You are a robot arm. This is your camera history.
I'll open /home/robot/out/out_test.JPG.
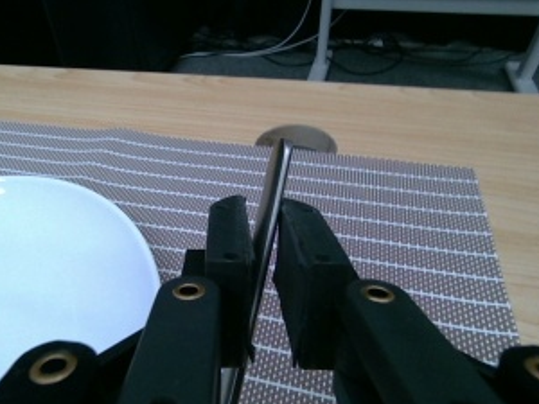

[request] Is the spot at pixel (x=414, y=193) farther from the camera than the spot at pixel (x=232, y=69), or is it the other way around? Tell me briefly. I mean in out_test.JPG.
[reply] The spot at pixel (x=232, y=69).
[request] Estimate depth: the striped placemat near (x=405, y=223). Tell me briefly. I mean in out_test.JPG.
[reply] I'd estimate 199 mm.
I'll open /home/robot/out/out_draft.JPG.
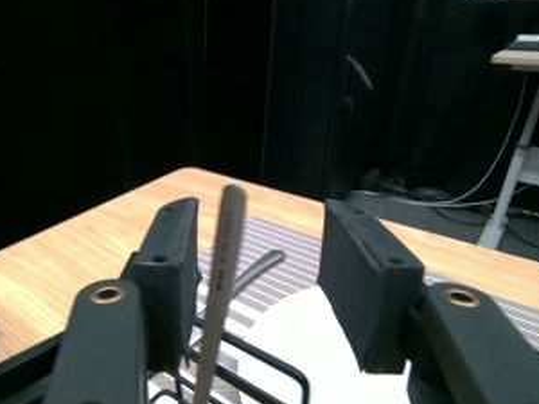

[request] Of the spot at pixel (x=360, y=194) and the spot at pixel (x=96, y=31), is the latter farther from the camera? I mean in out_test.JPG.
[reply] yes
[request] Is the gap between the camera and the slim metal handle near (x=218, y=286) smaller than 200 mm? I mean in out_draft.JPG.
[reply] yes
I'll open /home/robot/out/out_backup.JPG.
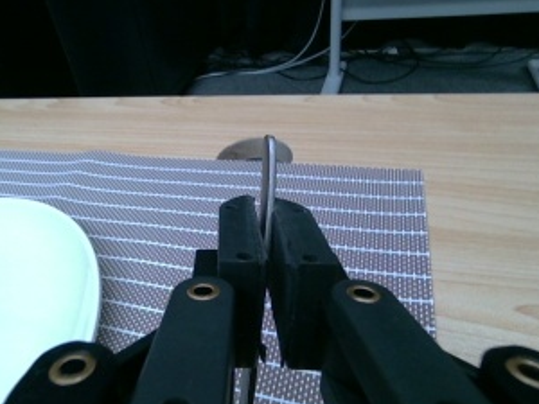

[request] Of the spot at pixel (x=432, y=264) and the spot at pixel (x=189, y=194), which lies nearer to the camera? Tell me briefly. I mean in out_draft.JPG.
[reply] Pretty sure it's the spot at pixel (x=432, y=264).
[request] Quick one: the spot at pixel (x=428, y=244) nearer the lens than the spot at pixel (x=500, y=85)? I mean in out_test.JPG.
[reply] yes
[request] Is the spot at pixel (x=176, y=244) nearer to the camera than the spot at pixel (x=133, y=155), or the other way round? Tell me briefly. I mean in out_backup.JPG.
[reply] The spot at pixel (x=176, y=244) is in front.
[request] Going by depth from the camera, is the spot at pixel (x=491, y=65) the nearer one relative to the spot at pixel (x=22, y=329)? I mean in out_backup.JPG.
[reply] no
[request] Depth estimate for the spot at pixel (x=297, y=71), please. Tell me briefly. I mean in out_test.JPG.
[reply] 1627 mm, roughly.
